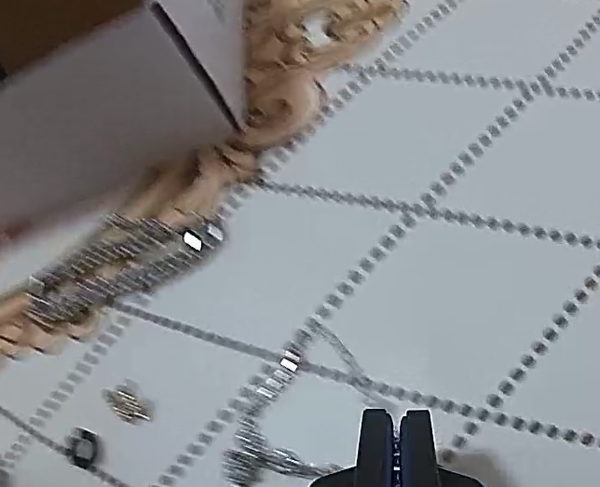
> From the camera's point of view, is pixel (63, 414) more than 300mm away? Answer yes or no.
No.
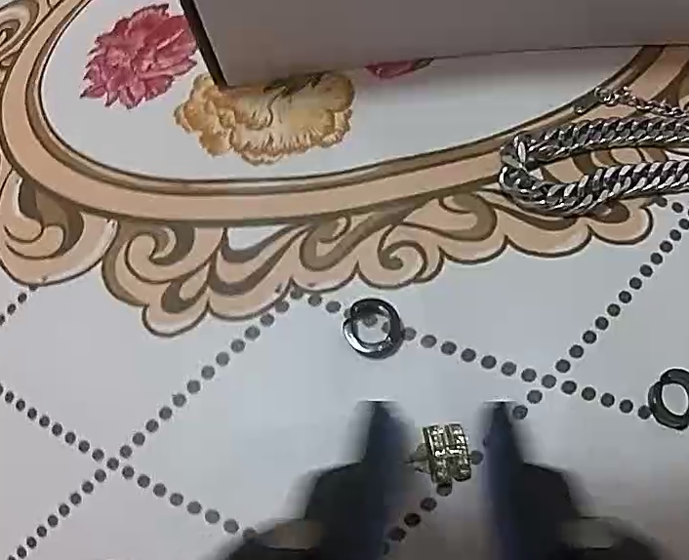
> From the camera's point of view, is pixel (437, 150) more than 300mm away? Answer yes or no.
No.
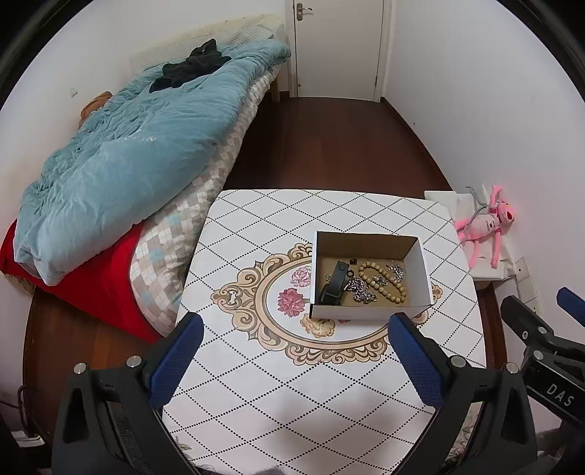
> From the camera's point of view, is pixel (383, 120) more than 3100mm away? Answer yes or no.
No.
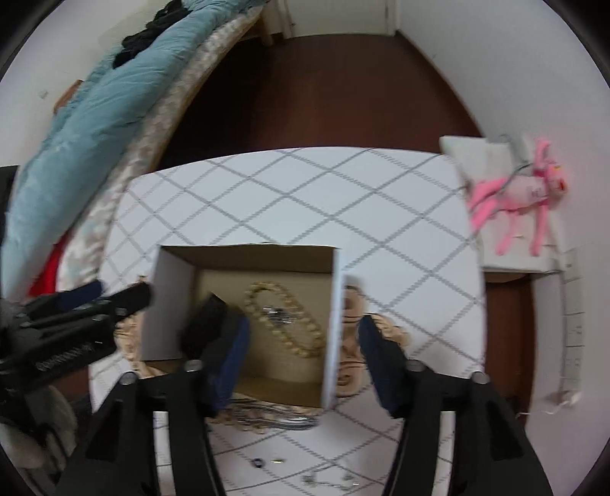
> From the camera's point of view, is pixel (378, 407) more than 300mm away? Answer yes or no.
No.
